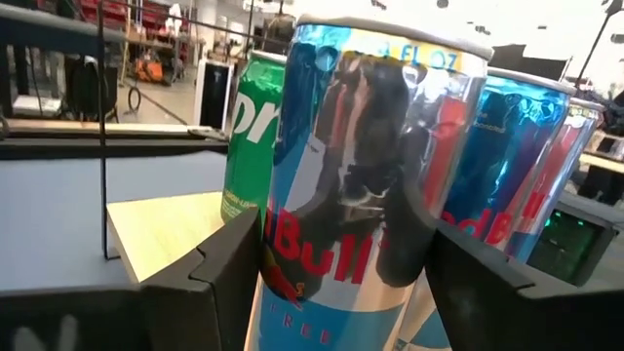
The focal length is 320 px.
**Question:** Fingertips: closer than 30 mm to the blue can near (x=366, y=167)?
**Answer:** No

